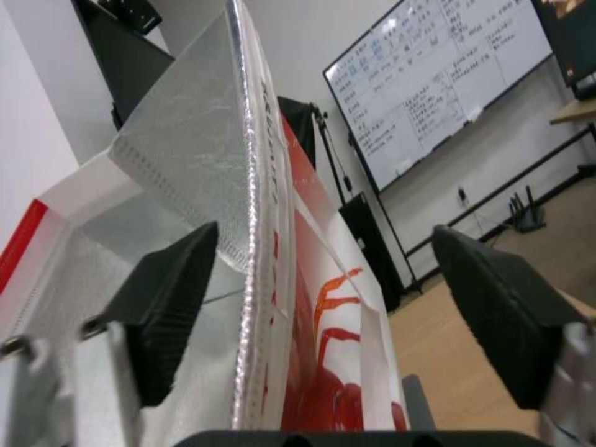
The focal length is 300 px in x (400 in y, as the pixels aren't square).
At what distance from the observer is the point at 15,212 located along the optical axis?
926mm

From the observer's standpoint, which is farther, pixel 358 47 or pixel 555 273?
pixel 358 47

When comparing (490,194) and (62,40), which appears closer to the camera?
(62,40)

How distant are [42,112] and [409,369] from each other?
1089mm

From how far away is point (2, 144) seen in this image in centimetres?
90.3

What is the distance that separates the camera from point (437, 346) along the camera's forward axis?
20.94 inches

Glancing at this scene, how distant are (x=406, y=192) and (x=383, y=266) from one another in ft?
1.712

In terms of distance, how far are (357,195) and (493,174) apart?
1.147m

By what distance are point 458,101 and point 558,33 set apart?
54.80 inches

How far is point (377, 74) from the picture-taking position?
227.2 cm

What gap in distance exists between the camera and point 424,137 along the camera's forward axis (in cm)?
227.5

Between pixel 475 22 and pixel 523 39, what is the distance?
0.343m

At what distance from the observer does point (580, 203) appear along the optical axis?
7.060ft

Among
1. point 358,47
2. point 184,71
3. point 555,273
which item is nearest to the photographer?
point 184,71

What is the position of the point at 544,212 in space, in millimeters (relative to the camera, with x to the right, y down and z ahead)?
(1900, -70, 2310)

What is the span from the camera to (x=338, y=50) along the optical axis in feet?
7.926

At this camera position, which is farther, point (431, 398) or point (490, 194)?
point (490, 194)

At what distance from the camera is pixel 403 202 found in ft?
8.650

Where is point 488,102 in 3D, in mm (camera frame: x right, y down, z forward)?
(1388, -671, 2189)

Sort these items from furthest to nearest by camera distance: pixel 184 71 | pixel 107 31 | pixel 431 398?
pixel 107 31, pixel 431 398, pixel 184 71

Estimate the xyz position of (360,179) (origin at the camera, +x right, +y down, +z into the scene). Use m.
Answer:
(0.517, -0.283, 2.549)

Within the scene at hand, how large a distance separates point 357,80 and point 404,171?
636mm

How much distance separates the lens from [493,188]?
99.11 inches
